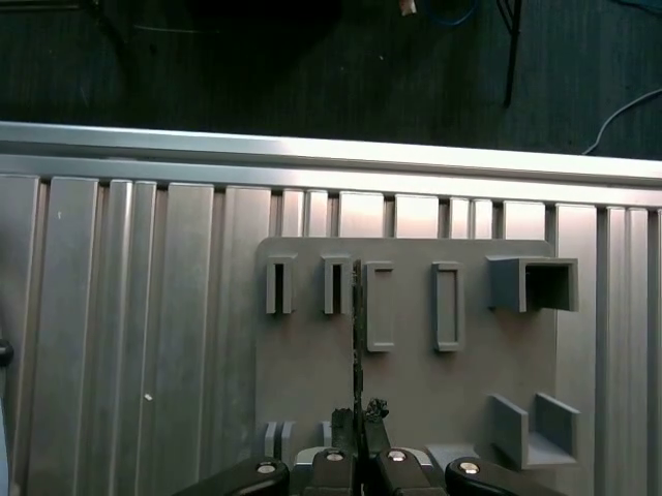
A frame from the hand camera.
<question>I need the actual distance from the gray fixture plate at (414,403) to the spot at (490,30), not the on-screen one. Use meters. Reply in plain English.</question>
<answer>Between the gray fixture plate at (414,403) and the spot at (490,30), the distance is 1.217 m.</answer>
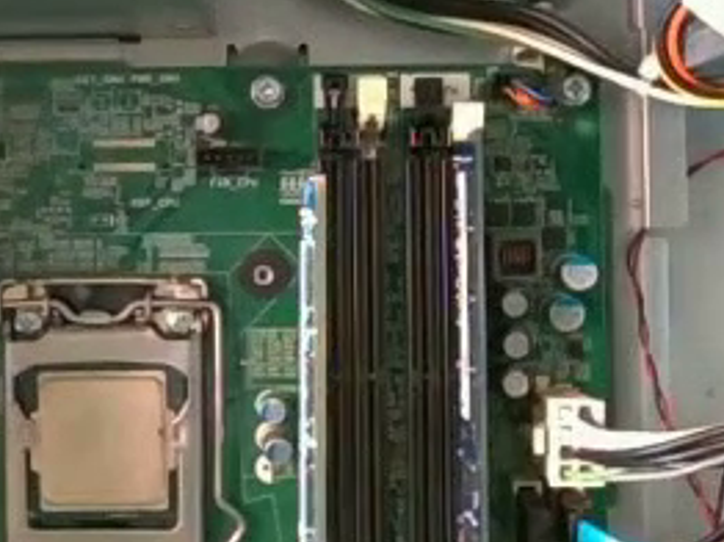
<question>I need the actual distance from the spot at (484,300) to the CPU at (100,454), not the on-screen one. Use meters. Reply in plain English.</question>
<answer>Between the spot at (484,300) and the CPU at (100,454), the distance is 0.096 m.</answer>
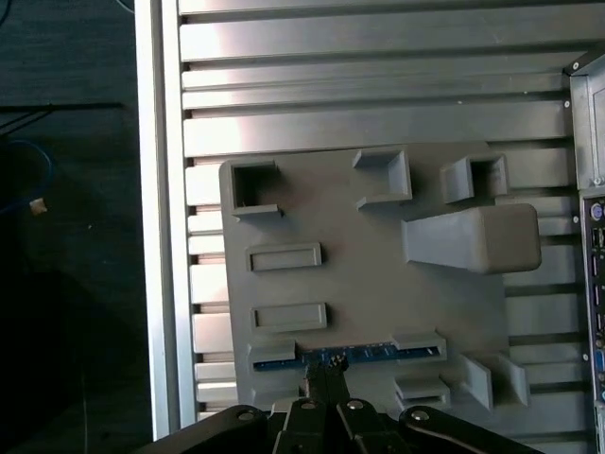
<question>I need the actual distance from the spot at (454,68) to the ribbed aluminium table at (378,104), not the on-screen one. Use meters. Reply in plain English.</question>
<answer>Between the spot at (454,68) and the ribbed aluminium table at (378,104), the distance is 0.070 m.</answer>
